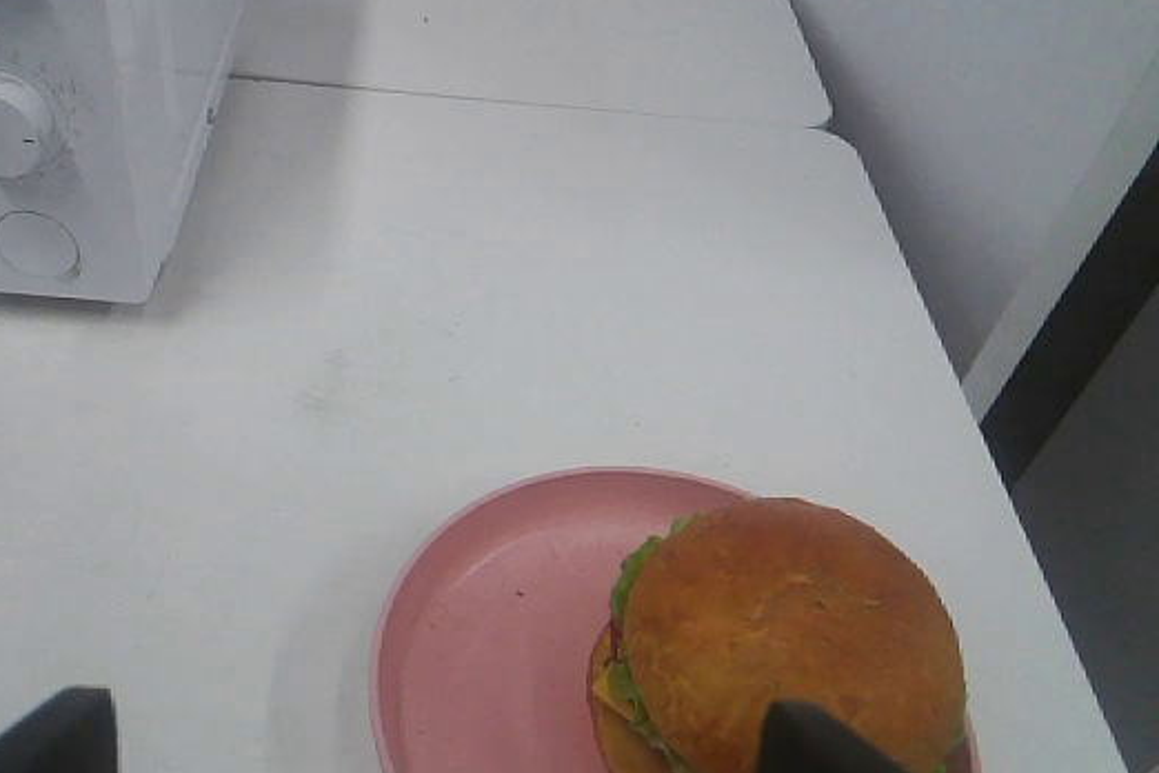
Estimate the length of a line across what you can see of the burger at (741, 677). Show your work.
Actual size ≈ 11.1 cm
Opposite edges: (596, 732), (941, 603)
Size in pixels = √((941 − 596)² + (732 − 603)²) = 368 px
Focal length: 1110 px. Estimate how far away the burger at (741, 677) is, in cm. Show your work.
Depth = focal length × actual size / size in pixels = 1110 × 11.1 / 368 = 33.5 cm
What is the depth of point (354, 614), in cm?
42.2
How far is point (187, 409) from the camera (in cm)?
49.2
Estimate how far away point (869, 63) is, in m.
0.76
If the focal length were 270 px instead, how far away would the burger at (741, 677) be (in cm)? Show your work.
Depth = focal length × actual size / size in pixels = 270 × 11.1 / 368 = 8.1 cm
